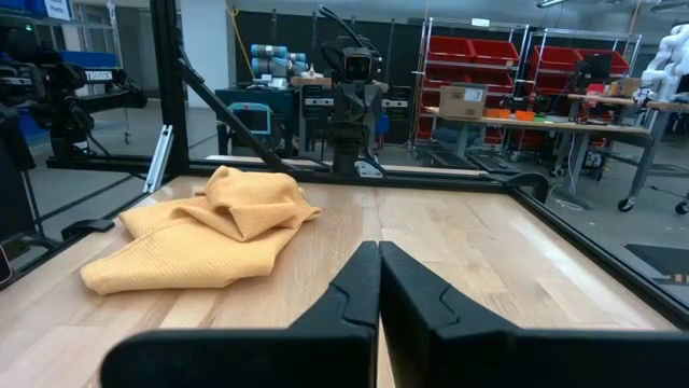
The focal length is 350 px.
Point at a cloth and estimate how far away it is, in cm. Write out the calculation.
Position in the image: (211, 237)
Opposite edges: (94, 290), (300, 194)
Size in the image = sqrt((300 - 94)^2 + (290 - 194)^2) = 227 px
Actual size ≈ 28.4 cm
Distance = focal length * actual size / size in the image = 350 * 28.4 / 227 = 43.8 cm
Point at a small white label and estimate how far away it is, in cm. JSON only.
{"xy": [472, 93], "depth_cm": 272.8}
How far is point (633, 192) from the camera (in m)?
3.004
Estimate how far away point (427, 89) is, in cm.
399.1
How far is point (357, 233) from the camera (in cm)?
54.2
